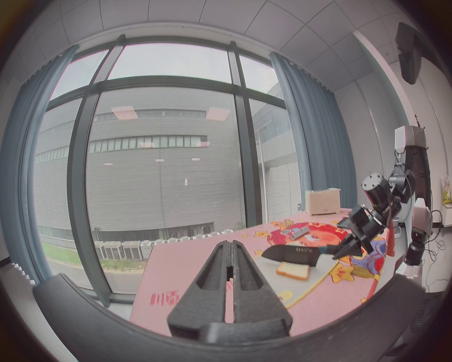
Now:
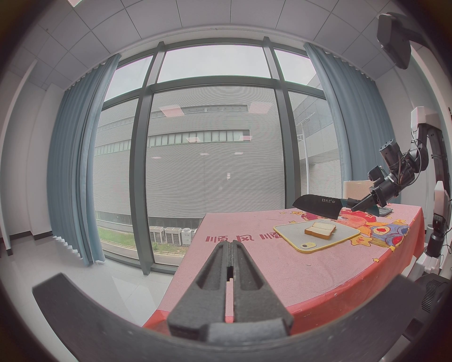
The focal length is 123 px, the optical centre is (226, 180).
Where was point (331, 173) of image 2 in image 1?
[288, 177]
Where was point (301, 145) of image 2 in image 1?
[258, 151]
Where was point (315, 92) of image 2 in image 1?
[275, 100]
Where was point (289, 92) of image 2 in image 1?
[250, 100]
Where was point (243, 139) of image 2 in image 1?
[201, 145]
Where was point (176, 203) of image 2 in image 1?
[130, 215]
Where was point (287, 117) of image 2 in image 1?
[245, 124]
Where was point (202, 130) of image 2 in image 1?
[158, 135]
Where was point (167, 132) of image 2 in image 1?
[119, 136]
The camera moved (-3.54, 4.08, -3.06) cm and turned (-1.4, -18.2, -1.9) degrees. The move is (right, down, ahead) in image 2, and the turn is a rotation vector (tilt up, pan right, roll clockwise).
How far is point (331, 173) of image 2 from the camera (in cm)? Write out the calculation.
Same point in image 1: (288, 177)
Lens distortion: too large to triangulate
Estimated depth ≈ 111.3 cm
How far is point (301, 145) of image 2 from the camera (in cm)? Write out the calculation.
Same point in image 1: (258, 151)
Lens distortion: too large to triangulate
Estimated depth ≈ 112.6 cm
